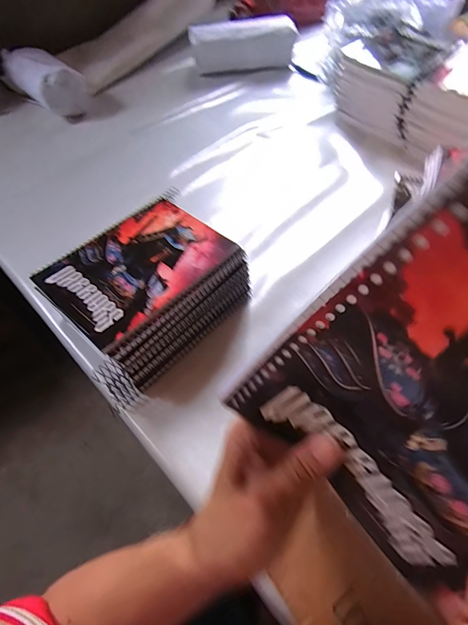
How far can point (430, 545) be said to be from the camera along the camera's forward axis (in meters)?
0.168

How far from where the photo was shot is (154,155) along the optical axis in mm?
843

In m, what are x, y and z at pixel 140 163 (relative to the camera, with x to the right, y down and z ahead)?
(-0.221, -0.353, 0.842)

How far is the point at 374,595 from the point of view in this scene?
279mm

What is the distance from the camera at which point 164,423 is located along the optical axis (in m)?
0.399

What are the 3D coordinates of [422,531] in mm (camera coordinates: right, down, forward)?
(89, 103, 169)

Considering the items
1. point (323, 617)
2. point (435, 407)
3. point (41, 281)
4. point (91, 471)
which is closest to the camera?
point (435, 407)

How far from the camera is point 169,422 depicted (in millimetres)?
400

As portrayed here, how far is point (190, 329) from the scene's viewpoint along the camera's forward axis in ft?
1.403

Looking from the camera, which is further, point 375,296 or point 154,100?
point 154,100

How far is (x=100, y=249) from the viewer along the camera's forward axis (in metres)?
0.439

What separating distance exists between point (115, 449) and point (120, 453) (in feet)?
0.078

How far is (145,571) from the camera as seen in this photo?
22.8 cm

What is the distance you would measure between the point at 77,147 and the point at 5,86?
252mm

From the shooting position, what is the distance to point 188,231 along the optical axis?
0.448 m

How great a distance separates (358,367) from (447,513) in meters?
0.075

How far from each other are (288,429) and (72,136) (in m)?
0.843

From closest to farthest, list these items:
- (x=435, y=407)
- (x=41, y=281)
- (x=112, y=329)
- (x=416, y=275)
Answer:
(x=416, y=275), (x=435, y=407), (x=112, y=329), (x=41, y=281)

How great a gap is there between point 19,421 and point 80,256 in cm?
103.1

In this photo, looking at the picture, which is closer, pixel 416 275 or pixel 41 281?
pixel 416 275

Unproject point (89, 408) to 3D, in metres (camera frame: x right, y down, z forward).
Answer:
(-0.505, 0.335, 1.243)

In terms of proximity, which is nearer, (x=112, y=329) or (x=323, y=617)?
(x=323, y=617)

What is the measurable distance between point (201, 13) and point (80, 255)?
1002 mm
